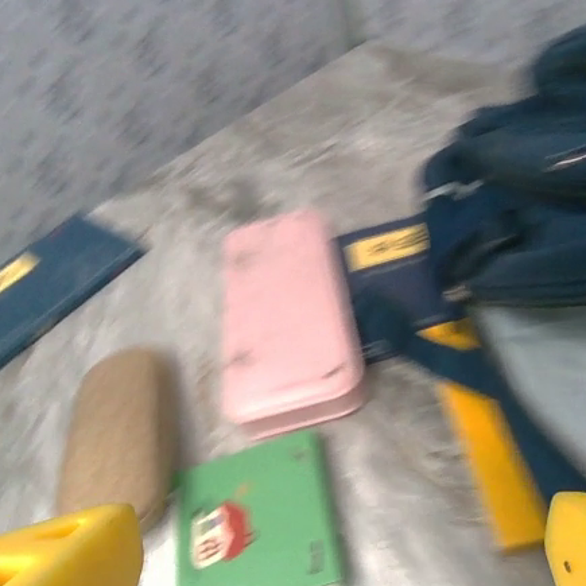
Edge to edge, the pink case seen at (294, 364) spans nine centimetres.
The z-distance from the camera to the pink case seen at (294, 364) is thirty-four centimetres.
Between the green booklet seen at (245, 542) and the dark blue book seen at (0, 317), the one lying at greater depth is the dark blue book.
